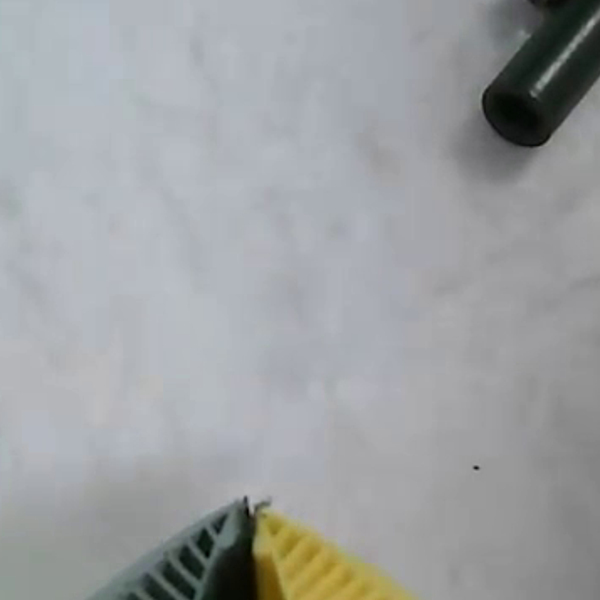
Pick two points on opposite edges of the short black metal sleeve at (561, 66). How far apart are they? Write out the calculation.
Physical span ≈ 1.7 cm
Endpoints: (528, 38), (587, 88)
Apparent span = √((587 - 528)² + (88 - 38)²) = 77 px
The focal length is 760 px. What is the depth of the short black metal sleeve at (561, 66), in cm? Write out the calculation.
Depth = focal length × physical span / apparent span = 760 × 1.7 / 77 = 16.8 cm
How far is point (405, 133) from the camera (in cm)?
17.6
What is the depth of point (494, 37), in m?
0.183
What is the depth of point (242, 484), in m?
0.154
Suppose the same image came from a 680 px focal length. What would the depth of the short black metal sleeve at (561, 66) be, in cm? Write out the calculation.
Depth = focal length × physical span / apparent span = 680 × 1.7 / 77 = 15.0 cm
